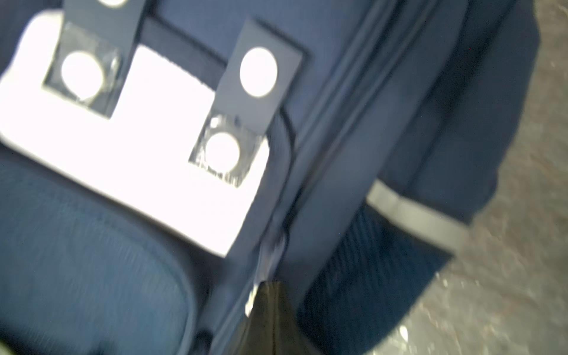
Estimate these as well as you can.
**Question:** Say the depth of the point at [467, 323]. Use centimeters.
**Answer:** 14.4 cm

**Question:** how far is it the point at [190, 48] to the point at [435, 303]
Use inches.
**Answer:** 8.3 in

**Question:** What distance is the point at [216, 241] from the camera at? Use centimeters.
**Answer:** 9.9 cm

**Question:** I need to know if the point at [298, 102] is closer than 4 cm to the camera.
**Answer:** no

